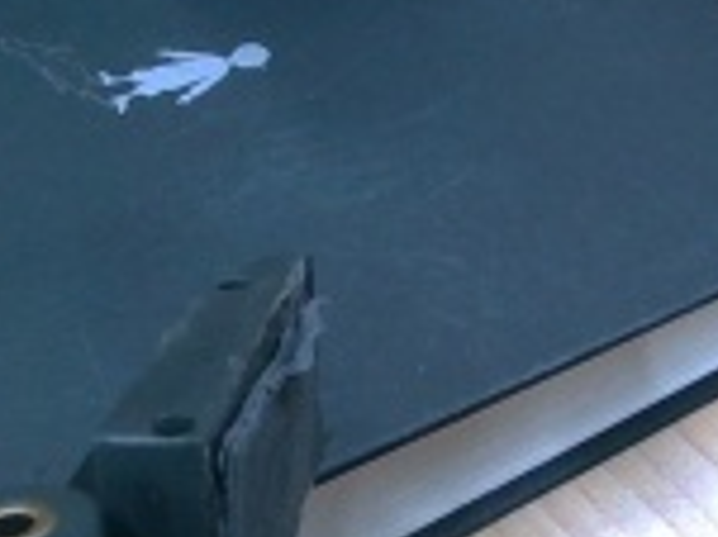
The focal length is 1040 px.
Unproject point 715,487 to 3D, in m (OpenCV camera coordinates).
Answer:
(0.060, 0.037, 0.167)

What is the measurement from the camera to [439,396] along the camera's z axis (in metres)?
0.132

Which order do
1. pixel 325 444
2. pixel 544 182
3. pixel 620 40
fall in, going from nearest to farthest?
pixel 325 444
pixel 544 182
pixel 620 40

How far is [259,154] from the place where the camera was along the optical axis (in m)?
0.159

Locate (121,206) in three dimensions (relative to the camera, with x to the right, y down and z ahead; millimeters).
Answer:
(-33, -9, 151)

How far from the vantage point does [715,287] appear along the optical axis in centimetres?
14.5

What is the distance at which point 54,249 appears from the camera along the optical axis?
146mm

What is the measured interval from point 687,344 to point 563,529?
3.8 cm

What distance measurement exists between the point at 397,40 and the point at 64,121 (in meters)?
0.056

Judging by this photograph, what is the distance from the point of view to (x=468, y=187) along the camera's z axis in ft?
0.513

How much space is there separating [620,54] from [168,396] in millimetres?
128

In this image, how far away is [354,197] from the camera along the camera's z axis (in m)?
0.154

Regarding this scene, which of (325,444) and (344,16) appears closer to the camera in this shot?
(325,444)

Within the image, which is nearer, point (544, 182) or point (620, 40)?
point (544, 182)

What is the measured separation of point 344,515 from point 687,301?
57 millimetres

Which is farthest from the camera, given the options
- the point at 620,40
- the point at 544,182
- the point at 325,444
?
the point at 620,40

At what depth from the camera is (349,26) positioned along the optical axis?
180mm

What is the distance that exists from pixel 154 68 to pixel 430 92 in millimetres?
44

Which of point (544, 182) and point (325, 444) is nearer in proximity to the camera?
point (325, 444)

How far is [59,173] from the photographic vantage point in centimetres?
15.5

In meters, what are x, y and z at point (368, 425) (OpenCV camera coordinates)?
(0.002, 0.019, 0.129)

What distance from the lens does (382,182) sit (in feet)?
0.512

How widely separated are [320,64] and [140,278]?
0.052 metres
